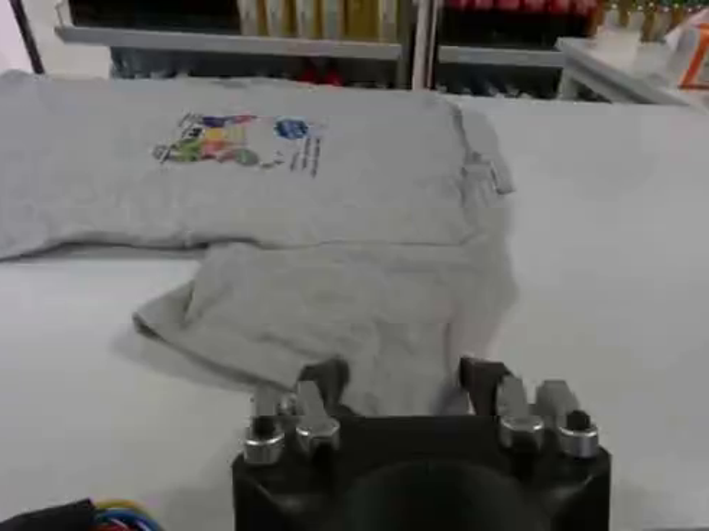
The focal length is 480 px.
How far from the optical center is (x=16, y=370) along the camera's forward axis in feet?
0.704

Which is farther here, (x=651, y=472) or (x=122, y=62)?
(x=122, y=62)

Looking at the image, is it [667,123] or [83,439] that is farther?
[667,123]

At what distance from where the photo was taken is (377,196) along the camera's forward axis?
1.168 feet

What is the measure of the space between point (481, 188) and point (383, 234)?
11.4cm

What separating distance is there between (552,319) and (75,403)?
0.229m

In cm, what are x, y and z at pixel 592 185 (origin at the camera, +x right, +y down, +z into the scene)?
(20.9, -7.0, 40.3)

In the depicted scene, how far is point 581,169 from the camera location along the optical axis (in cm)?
43.1

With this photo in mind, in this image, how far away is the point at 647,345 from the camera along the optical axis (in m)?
0.240

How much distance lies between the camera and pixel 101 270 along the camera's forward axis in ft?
0.901

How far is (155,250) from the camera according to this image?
0.976 ft

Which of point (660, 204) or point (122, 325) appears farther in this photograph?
point (660, 204)

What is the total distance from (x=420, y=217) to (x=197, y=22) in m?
1.239

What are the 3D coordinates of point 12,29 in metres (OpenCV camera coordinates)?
(-1.266, -0.875, 1.888)

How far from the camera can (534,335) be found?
0.242m

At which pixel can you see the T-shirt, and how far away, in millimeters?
(288,188), 362 millimeters

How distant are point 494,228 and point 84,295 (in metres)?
0.252

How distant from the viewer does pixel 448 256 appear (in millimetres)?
297
